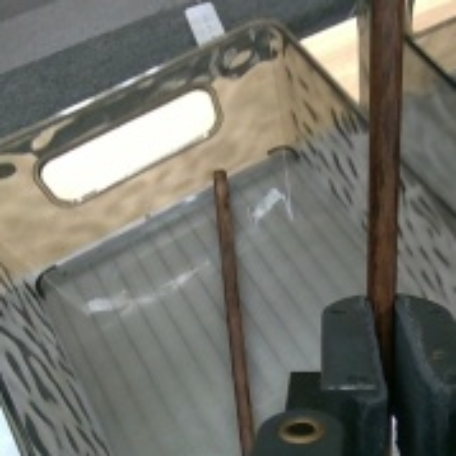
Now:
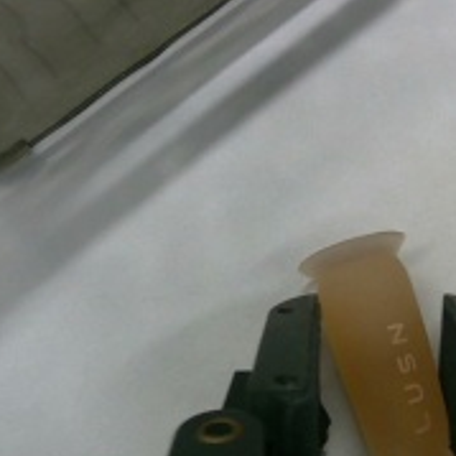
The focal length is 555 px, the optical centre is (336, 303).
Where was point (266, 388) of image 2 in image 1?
on the gripper
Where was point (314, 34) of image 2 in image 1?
out of view
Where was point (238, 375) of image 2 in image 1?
on the gripper
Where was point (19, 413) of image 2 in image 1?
out of view
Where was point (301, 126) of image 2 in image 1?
out of view
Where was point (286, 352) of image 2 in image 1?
on the gripper
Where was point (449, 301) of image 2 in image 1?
on the gripper
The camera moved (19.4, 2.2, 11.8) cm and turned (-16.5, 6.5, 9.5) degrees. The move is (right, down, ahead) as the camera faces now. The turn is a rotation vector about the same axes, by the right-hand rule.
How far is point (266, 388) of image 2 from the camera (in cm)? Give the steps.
In image 1: it moves with the camera, so can't triangulate
Depth ≈ 7.1 cm
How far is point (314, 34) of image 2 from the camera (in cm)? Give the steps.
In image 1: out of view, so can't triangulate
Depth ≈ 12.4 cm
